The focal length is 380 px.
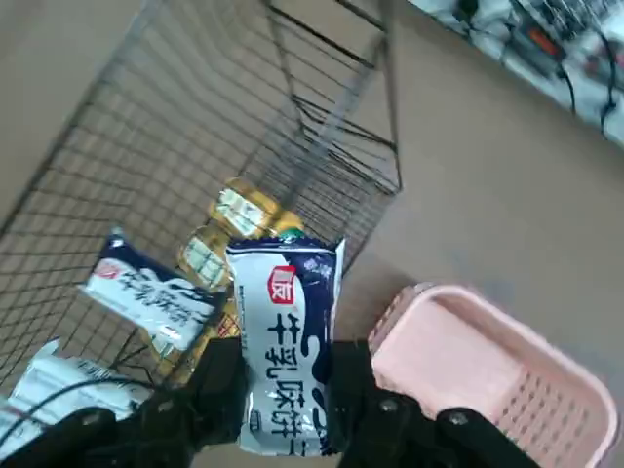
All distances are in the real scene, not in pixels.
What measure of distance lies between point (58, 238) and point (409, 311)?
0.579 m

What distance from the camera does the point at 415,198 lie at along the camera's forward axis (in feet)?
2.006

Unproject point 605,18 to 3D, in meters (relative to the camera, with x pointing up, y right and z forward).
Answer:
(0.329, 0.435, 0.562)

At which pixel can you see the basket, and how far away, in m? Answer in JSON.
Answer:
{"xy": [487, 374], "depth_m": 0.602}

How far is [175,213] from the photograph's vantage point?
0.621 m

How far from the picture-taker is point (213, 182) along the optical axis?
62.0cm

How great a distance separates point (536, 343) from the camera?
0.442 metres

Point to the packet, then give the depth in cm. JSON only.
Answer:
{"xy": [288, 341], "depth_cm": 11.8}

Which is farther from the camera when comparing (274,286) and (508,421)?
(508,421)

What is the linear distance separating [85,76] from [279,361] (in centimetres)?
70.4

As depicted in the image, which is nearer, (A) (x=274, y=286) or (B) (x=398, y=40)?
(A) (x=274, y=286)

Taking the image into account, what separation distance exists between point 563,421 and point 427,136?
44.8cm

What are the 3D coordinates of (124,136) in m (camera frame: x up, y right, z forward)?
(0.169, -0.318, 0.625)

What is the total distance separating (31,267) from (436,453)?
0.741 meters

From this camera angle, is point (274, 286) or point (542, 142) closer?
point (274, 286)

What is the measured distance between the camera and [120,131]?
2.051 ft

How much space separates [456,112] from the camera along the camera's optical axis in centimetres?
61.0

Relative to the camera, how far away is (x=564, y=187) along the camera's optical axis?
0.604 metres

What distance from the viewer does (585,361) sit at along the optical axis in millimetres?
602

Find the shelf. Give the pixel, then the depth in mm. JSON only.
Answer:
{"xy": [244, 145], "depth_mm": 619}
